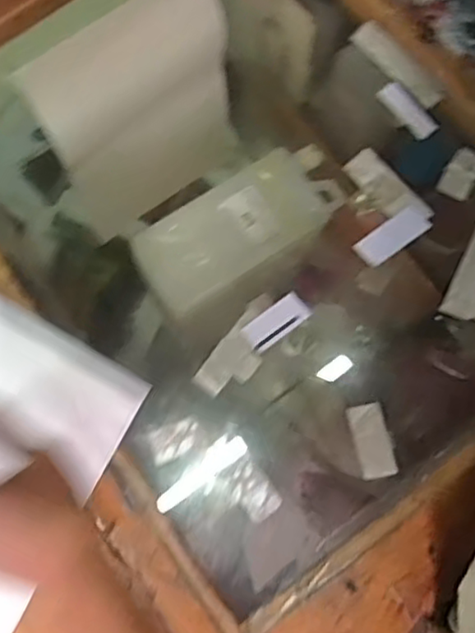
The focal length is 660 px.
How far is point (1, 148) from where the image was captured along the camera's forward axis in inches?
44.02

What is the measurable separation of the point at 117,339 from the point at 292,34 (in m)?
0.564

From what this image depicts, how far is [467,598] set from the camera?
410 millimetres

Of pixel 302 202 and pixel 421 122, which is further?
pixel 302 202

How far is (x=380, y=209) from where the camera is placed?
588 mm

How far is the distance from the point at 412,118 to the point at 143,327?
633 mm

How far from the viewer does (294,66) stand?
81.5 centimetres

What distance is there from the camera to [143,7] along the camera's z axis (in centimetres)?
57.2

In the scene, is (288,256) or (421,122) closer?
(421,122)

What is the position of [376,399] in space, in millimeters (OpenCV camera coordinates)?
(113, 65, 566)

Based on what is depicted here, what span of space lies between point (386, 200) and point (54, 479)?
36.4 cm

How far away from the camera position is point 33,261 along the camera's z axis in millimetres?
1074

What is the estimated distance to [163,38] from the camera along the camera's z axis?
593 mm

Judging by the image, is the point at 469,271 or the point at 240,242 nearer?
the point at 469,271

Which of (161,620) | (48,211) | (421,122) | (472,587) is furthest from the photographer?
(48,211)

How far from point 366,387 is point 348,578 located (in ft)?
0.479

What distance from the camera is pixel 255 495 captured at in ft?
1.808

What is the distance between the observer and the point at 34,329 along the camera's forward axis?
0.555m

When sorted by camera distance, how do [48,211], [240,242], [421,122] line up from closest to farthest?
1. [421,122]
2. [240,242]
3. [48,211]

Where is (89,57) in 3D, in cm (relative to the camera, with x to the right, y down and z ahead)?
(-13.9, -24.3, 58.2)

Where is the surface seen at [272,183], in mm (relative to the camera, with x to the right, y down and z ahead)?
(35, -137, 663)

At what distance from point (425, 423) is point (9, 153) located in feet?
2.888

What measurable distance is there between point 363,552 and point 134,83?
457 millimetres
